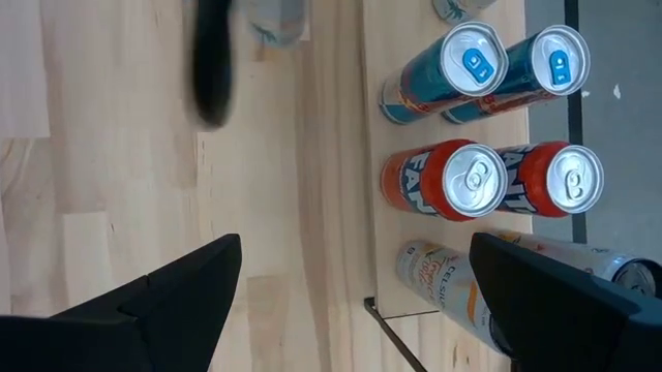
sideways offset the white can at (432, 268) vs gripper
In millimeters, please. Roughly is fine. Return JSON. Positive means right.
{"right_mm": 82}

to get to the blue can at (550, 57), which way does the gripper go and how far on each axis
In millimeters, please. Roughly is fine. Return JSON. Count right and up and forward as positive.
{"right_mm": 155, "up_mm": 60, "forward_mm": 171}

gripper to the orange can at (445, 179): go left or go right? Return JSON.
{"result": "right"}

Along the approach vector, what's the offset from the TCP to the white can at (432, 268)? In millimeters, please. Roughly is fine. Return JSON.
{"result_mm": 157}

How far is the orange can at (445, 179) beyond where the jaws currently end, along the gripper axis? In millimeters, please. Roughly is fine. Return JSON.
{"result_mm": 137}

